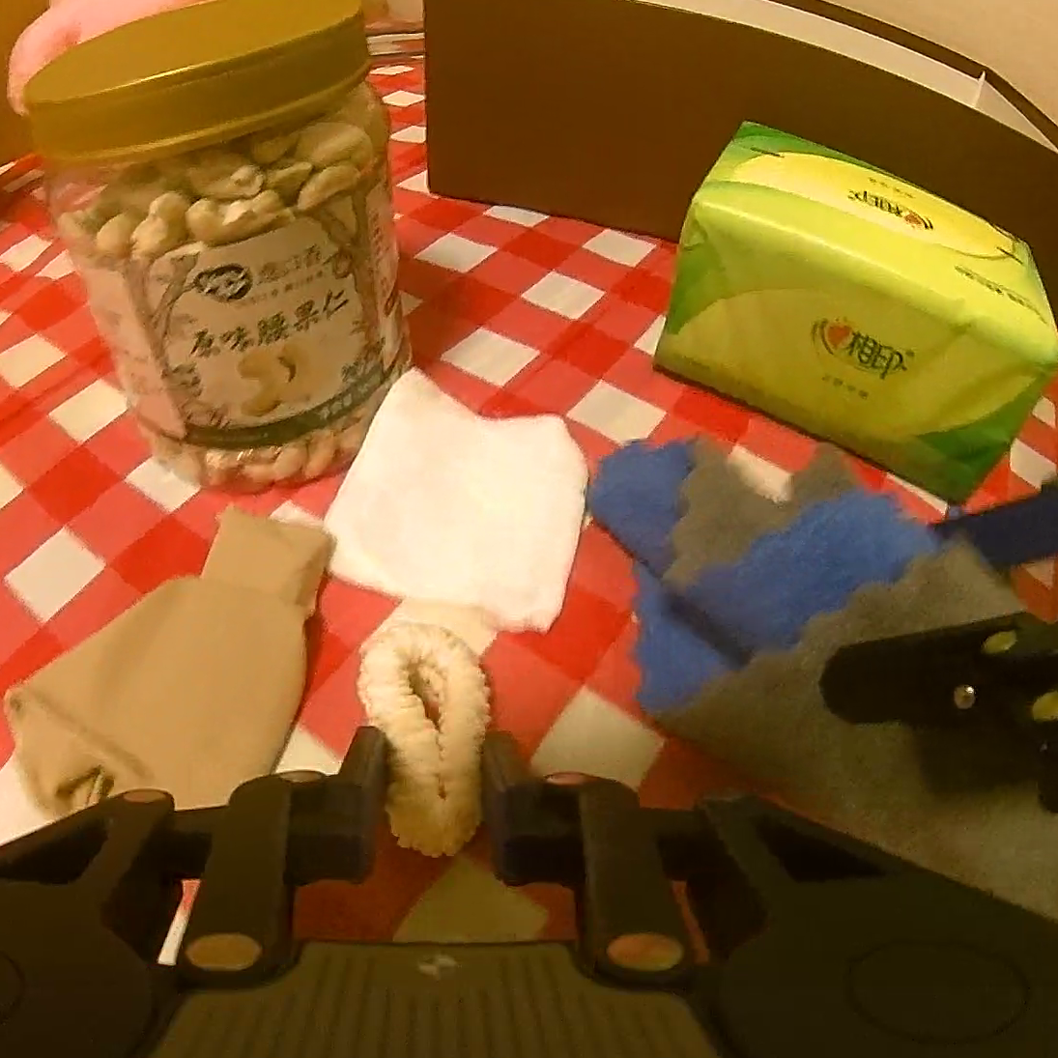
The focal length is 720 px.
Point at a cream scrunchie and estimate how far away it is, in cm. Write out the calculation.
Location: (418, 668)
Endpoints: (407, 624), (461, 847)
Size in the image = √((461 - 407)² + (847 - 624)²) = 229 px
True size ≈ 5.3 cm
Distance from the camera = focal length · true size / size in the image = 720 · 5.3 / 229 = 16.7 cm
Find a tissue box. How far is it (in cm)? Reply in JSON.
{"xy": [843, 301], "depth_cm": 18.6}
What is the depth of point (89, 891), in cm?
6.6
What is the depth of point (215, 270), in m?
0.157
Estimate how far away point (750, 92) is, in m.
0.231
